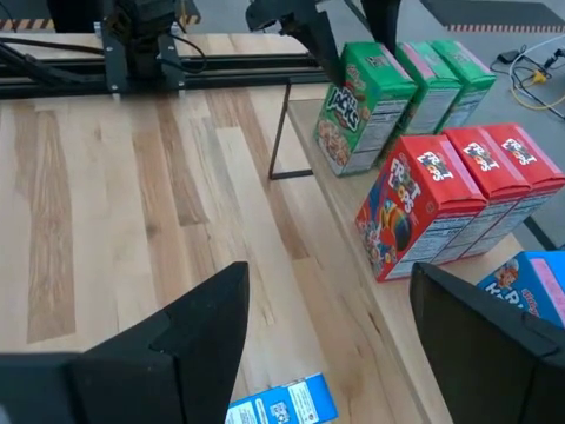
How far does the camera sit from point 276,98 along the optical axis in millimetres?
731

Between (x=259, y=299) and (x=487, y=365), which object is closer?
(x=487, y=365)

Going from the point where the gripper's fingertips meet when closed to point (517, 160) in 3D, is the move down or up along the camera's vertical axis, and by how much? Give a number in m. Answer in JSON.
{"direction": "up", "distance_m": 0.061}

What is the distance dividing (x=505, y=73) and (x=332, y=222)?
2.711 m

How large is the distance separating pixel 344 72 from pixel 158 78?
0.417 meters

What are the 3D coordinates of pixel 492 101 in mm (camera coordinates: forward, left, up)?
(2389, -1356, 710)

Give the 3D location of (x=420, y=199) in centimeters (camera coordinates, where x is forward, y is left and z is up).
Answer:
(28.0, -10.4, 0.9)

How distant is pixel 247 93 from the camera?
0.723m

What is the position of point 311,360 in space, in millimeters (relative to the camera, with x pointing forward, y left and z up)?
(450, -35, -178)

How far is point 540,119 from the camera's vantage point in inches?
92.97

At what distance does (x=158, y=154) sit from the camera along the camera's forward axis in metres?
0.597

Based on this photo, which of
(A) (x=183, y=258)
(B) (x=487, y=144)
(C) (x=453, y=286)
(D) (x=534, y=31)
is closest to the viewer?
(C) (x=453, y=286)

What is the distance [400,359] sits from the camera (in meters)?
0.318

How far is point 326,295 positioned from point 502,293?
0.872ft

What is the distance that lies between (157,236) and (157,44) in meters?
0.340

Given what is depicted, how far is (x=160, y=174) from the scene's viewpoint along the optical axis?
575 mm

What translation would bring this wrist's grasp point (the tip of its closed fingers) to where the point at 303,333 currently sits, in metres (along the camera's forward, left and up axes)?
(0.359, -0.012, -0.132)

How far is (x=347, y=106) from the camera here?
381 millimetres

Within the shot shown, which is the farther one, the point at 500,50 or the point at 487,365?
the point at 500,50

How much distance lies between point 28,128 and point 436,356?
26.32 inches

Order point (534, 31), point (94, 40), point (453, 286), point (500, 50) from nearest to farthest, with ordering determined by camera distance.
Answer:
1. point (453, 286)
2. point (94, 40)
3. point (500, 50)
4. point (534, 31)

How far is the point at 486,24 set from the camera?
2.997 metres

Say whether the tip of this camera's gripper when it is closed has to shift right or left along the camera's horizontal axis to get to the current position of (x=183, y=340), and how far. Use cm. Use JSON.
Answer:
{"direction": "left", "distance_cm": 3.1}

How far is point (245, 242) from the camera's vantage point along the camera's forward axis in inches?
20.92

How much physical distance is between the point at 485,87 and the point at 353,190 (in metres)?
0.171

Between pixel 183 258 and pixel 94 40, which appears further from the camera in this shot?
pixel 94 40

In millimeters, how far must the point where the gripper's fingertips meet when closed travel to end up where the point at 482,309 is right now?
44
